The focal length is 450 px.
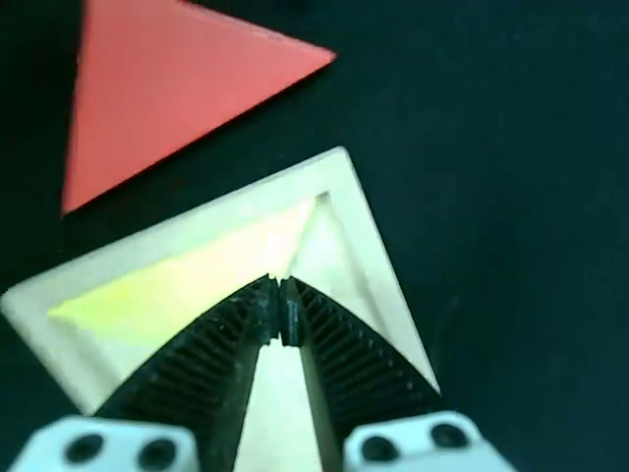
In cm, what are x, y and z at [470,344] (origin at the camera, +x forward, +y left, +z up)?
(19.5, -7.0, -5.0)

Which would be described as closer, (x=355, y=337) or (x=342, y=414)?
(x=342, y=414)

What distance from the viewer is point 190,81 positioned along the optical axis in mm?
140

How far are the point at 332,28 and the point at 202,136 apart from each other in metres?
0.06

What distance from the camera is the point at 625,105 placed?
6.86 inches

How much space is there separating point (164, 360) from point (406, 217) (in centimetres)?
10.8

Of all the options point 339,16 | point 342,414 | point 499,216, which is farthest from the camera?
point 499,216

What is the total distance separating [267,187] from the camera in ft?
0.50

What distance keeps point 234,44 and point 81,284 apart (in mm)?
95

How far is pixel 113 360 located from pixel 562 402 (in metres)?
0.20

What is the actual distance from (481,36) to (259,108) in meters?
0.08

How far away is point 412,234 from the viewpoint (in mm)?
175

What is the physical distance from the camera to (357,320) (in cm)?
11.0

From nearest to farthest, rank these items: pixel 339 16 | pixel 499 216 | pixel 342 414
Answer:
pixel 342 414, pixel 339 16, pixel 499 216

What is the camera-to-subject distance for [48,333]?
0.510 ft

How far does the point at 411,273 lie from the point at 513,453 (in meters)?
0.11

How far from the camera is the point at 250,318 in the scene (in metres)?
0.11

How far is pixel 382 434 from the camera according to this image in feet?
0.25

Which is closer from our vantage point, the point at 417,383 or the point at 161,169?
the point at 417,383

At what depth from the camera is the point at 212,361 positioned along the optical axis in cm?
9.6

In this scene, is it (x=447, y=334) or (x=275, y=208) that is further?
(x=447, y=334)

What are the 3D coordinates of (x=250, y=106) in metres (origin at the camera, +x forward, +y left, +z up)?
(0.145, 0.019, 0.040)

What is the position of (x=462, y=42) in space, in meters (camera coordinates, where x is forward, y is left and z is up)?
(0.156, -0.053, 0.065)
